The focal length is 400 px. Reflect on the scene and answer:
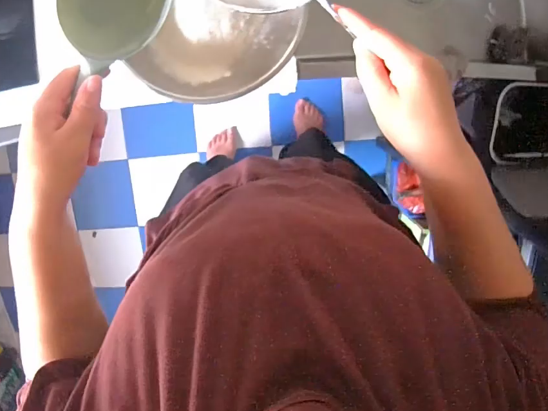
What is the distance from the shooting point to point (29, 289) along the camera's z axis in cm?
29.5

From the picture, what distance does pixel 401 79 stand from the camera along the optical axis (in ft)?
0.914

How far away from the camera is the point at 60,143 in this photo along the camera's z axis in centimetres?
27.4

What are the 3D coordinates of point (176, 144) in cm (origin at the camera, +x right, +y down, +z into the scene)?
(-31.4, -19.7, 124.2)

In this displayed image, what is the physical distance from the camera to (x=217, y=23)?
17.03 inches

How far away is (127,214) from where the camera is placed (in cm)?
135.4

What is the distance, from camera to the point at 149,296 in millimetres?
236

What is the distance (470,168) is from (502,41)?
60.1 cm

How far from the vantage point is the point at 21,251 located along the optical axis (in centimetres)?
28.5

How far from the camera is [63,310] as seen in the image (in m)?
0.311

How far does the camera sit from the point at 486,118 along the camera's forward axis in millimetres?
637

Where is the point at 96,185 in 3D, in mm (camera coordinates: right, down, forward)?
(-597, -66, 1243)

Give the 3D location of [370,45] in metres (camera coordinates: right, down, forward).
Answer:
(0.079, -0.125, 0.290)
